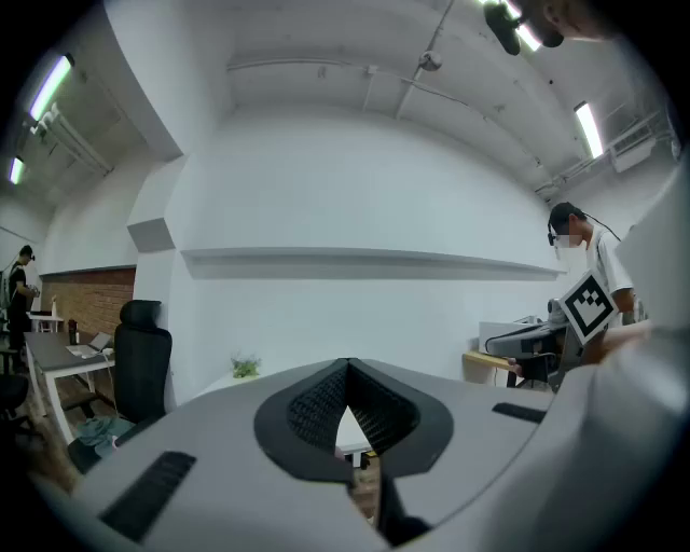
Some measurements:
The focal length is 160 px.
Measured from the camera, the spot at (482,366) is 1.085 m away.
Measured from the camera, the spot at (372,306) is 1.041 m away.
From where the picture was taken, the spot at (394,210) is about 0.997 m away.
